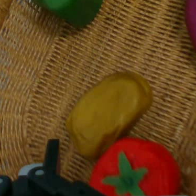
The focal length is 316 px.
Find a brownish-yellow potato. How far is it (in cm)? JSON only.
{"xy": [109, 112], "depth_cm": 27.8}
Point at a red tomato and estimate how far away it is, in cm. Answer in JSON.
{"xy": [137, 166], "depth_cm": 24.7}
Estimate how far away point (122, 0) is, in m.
0.33
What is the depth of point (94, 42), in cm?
33.7
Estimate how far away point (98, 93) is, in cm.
28.5
